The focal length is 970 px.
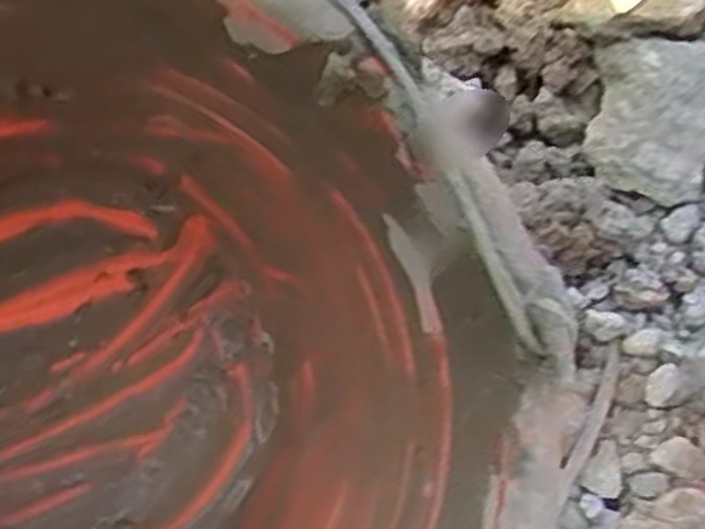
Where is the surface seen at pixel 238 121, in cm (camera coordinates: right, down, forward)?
(-3.3, -4.1, 27.5)

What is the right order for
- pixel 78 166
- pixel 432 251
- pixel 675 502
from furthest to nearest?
pixel 675 502, pixel 78 166, pixel 432 251

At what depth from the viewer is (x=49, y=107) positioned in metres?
0.294

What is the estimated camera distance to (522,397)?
232 mm

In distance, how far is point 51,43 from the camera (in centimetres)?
25.7

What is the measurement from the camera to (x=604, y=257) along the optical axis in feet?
1.881

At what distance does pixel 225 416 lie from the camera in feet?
1.211

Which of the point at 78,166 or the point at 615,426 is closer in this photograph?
the point at 78,166

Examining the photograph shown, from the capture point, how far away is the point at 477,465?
0.808 feet

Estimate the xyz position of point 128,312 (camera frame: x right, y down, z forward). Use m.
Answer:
(-0.086, 0.018, 0.367)

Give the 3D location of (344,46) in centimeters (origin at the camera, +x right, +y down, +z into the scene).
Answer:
(-0.2, -5.0, 22.4)

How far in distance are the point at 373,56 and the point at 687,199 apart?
0.397 metres

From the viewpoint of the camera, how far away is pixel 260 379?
1.217 feet

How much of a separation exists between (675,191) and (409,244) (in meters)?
0.357

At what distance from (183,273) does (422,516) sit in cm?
14.8

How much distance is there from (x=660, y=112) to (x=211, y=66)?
0.375 meters

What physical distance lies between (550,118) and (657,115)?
0.201ft

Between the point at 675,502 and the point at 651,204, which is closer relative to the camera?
the point at 675,502

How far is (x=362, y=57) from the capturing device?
0.223 meters

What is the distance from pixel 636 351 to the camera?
56.8 centimetres

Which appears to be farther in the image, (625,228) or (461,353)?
(625,228)

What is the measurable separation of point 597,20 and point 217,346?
32.2 cm

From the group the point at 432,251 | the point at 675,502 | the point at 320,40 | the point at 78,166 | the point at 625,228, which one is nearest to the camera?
the point at 320,40
